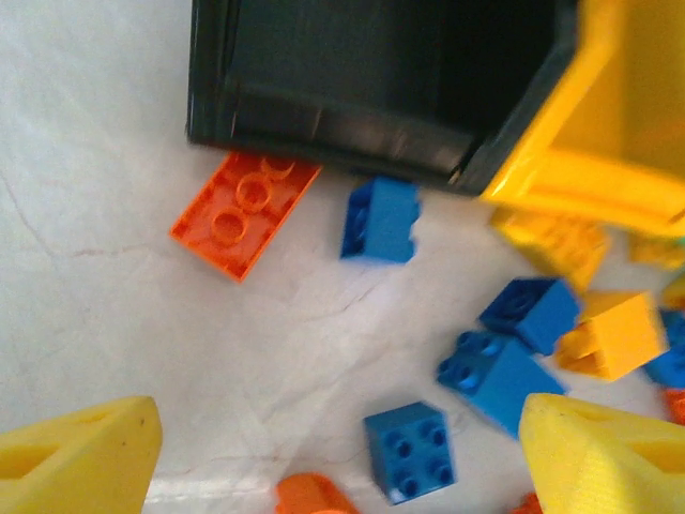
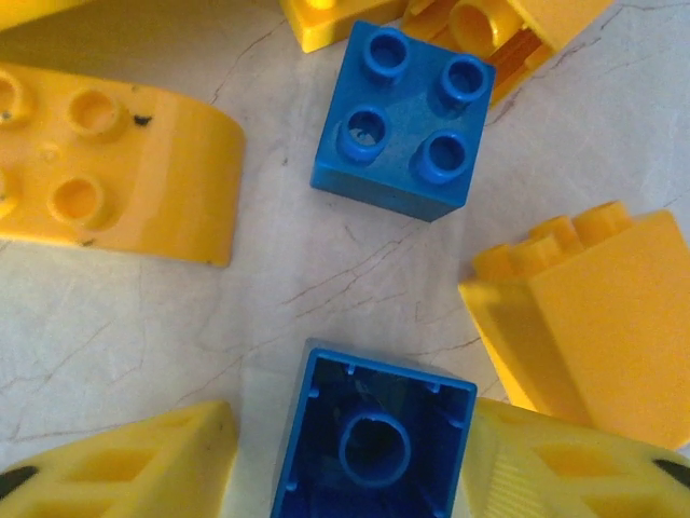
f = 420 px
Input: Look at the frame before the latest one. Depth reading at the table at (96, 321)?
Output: 161 millimeters, roughly.
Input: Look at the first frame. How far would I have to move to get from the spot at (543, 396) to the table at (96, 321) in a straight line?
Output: Straight line: 154 millimeters.
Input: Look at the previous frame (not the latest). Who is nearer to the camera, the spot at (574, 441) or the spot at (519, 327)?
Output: The nearer one is the spot at (574, 441).
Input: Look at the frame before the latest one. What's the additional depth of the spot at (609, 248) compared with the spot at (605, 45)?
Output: 100 millimeters more distance.
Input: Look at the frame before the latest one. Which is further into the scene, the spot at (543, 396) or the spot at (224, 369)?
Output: The spot at (224, 369) is further away.
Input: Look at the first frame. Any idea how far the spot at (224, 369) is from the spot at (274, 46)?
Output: Just about 141 millimeters.
